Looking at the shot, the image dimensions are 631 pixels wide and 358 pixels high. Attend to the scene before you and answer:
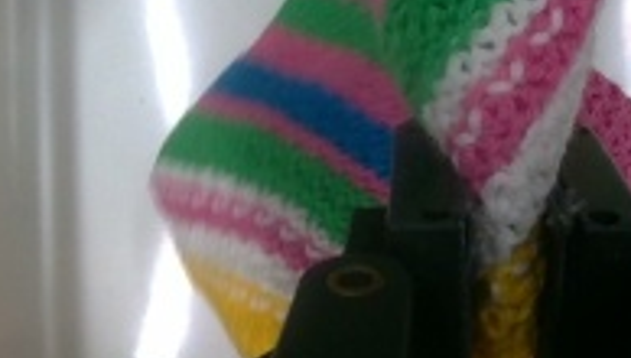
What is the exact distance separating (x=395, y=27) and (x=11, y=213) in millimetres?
155

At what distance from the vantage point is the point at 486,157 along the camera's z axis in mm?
85

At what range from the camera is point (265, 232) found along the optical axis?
0.456 ft

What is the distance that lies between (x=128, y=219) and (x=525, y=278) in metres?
0.149

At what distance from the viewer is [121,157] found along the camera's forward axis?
0.697 ft

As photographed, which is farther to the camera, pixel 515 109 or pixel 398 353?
pixel 515 109

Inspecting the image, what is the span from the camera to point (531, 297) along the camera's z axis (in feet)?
0.286

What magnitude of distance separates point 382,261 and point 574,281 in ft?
0.073

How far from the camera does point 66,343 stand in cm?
21.6

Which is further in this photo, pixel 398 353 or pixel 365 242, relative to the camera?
pixel 365 242

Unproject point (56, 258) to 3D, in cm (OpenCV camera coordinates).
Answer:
(-7.2, 2.2, 21.5)

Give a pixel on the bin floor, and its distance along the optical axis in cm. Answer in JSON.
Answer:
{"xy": [121, 60], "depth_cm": 21.2}

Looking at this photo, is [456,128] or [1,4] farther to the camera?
[1,4]

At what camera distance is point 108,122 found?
21.3 cm

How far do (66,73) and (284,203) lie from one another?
106 millimetres

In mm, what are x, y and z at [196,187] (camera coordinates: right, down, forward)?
(-25, 2, 158)

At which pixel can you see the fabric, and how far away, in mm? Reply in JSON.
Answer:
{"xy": [496, 222], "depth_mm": 85}

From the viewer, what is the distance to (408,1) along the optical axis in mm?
89

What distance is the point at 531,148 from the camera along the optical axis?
0.084 m
